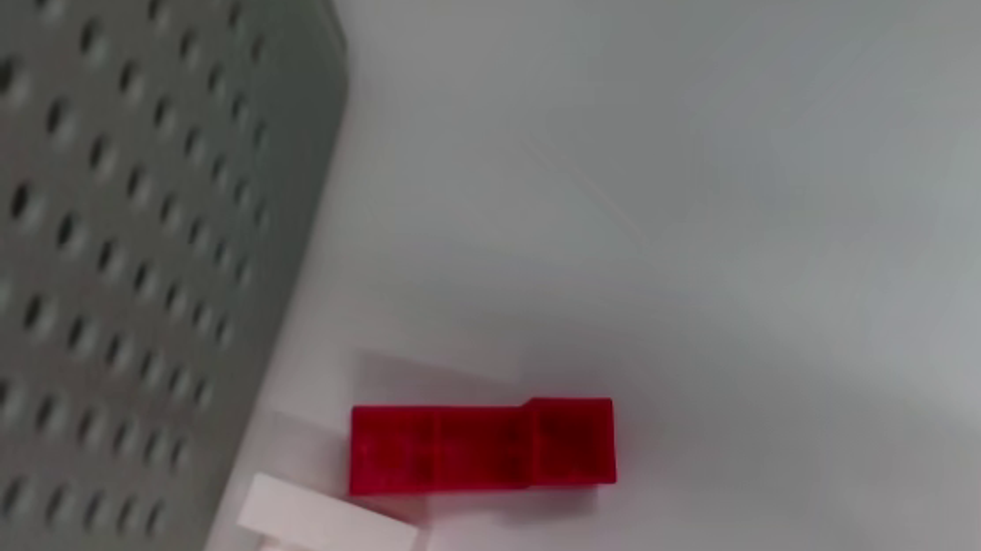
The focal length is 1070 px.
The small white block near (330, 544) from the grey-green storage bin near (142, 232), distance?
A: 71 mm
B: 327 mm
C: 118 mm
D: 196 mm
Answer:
A
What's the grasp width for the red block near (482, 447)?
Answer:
15 mm
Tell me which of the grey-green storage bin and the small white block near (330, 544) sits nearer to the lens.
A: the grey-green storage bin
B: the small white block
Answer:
A
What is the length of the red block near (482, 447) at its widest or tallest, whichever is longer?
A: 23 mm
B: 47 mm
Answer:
B
